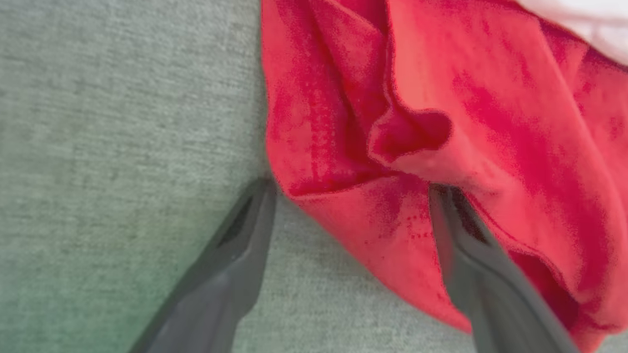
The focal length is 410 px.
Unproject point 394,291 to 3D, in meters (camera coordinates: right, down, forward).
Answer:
(0.023, 0.033, 0.117)

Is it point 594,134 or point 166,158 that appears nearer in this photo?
point 166,158

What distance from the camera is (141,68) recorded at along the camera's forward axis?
0.089m

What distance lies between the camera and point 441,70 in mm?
107

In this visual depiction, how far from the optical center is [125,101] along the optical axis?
0.089 m

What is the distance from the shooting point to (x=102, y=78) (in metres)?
0.086

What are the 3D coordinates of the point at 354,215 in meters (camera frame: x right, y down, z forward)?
(0.010, 0.010, 0.104)

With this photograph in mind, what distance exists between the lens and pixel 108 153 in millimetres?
89

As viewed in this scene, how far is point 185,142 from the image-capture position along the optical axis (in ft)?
0.309

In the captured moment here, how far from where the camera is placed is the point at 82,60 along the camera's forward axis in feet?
0.278

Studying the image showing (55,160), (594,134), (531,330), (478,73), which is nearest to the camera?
(531,330)

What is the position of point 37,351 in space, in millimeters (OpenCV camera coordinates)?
(-60, 38, 91)

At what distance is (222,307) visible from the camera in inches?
2.95

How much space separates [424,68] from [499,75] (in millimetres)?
23

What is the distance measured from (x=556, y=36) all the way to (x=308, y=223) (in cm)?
9.5

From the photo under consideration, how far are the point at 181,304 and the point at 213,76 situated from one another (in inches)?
1.99

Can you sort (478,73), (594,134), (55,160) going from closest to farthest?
(55,160) < (478,73) < (594,134)

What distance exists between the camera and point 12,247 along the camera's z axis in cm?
8.6

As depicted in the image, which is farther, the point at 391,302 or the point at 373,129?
the point at 391,302

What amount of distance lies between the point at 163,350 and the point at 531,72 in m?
0.109

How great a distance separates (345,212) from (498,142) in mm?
50

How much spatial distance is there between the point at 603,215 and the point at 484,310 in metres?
0.066

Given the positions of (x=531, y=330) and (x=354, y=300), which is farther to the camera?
(x=354, y=300)
